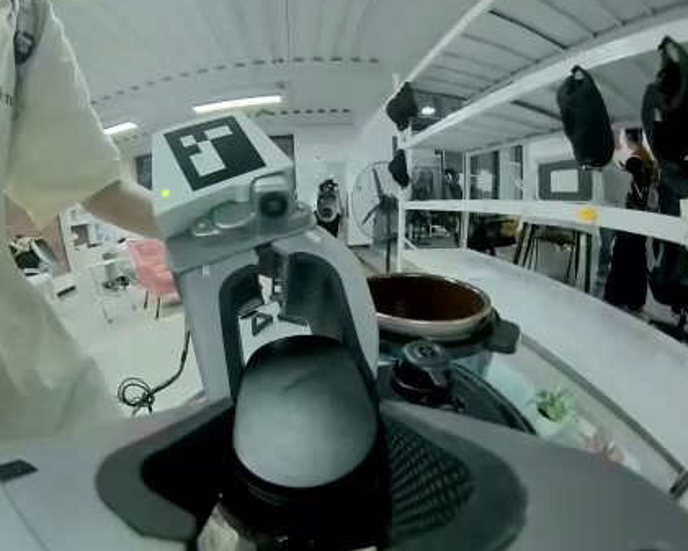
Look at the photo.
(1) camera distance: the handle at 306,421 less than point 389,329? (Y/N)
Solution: Y.
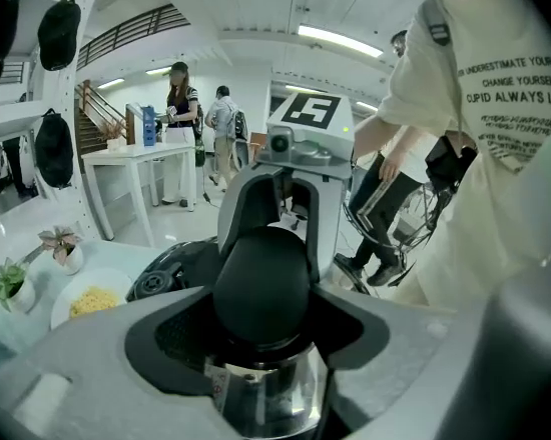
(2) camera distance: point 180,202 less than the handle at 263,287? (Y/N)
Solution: N.
